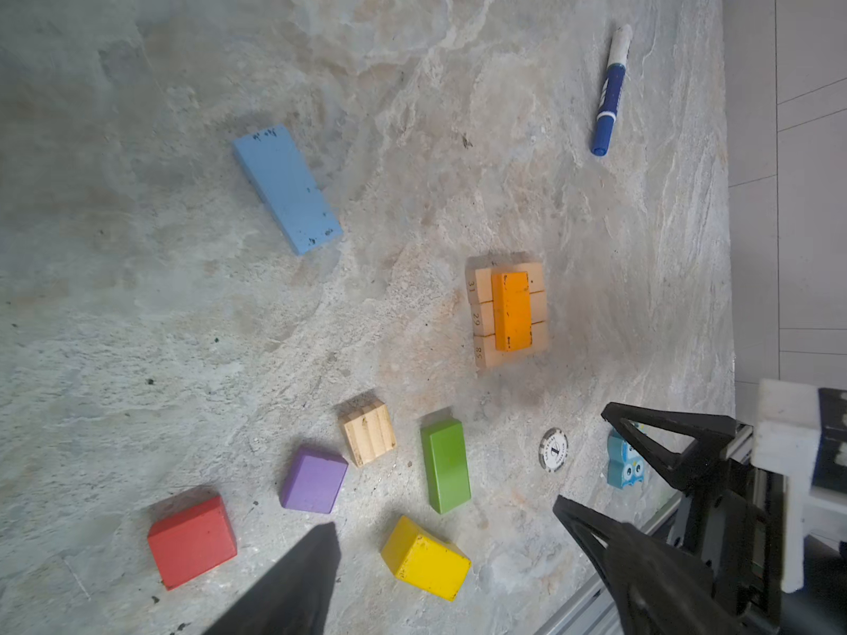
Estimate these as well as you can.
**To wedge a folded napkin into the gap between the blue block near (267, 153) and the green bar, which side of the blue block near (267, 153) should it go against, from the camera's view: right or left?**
Right.

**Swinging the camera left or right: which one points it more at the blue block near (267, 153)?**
Left.

